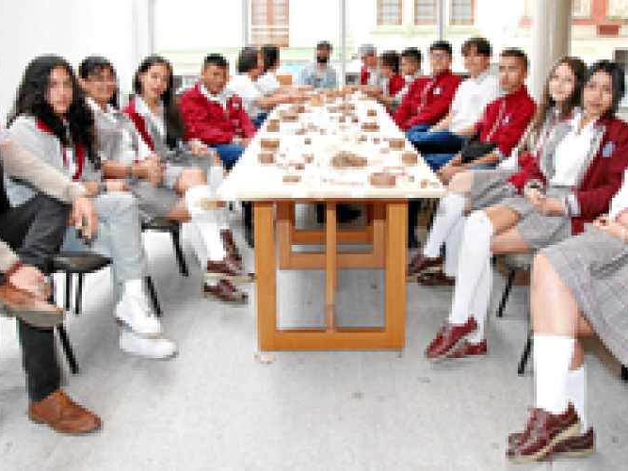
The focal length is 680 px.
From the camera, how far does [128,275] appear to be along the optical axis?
2449 mm

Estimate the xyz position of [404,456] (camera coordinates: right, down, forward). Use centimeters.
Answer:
(24, 60, 183)

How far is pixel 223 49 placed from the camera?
30.9 ft

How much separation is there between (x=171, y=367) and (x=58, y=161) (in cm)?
86

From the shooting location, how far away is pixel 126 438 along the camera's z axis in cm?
194

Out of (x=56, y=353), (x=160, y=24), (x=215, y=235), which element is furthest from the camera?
(x=160, y=24)

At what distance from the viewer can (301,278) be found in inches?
132

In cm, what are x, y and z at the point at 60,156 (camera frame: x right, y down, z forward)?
(-93, -29, 252)

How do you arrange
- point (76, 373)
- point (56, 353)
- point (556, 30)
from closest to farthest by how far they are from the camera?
point (56, 353), point (76, 373), point (556, 30)

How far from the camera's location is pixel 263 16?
9102mm

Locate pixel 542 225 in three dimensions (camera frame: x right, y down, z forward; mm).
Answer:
(804, -35, 2367)

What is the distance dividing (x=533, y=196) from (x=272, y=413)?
1190 millimetres

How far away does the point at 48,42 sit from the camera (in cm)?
570

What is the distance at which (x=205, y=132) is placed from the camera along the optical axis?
4.05 meters

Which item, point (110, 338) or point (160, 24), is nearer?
point (110, 338)

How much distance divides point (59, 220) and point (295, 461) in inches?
44.3

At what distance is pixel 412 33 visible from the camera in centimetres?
1335

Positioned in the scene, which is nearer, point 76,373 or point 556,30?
point 76,373

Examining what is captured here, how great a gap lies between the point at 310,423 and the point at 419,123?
133 inches

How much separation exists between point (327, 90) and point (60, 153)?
4.15 meters

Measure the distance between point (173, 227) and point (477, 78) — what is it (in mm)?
2338

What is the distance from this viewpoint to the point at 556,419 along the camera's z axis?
1.73m

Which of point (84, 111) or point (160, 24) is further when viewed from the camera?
point (160, 24)
